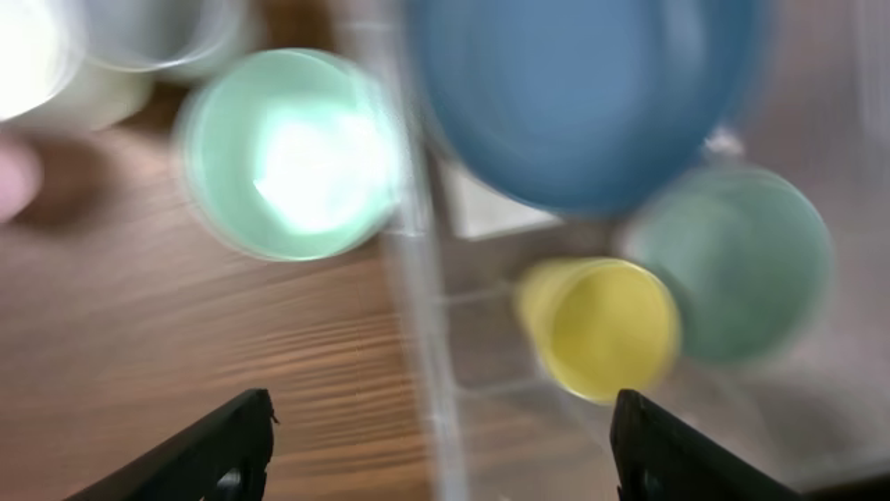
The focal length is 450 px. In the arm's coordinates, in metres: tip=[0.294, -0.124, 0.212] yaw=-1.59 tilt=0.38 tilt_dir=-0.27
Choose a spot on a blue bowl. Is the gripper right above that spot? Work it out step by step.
Blue bowl: pixel (581, 89)
Going straight down, the gripper lands at: (413, 270)
Gap right in the image: about 0.117 m
Gap up in the image: about 0.126 m
Image right, in the arm's axes = (cos(yaw), sin(yaw)) = (cos(-1.59), sin(-1.59)) = (-0.019, -1.000)
Image up, in the arm's axes = (-sin(yaw), cos(yaw)) = (1.000, -0.019)
Move = gap right * image right + gap up * image up = 0.117 * (-0.019, -1.000) + 0.126 * (1.000, -0.019) = (0.124, -0.119) m
Target = tip + move = (0.294, -0.124) + (0.124, -0.119) = (0.418, -0.243) m
Distance to move = sqrt(0.124^2 + (-0.119)^2) = 0.172 m
Lined up (within 0.02 m)? 0.172 >= 0.02, so no
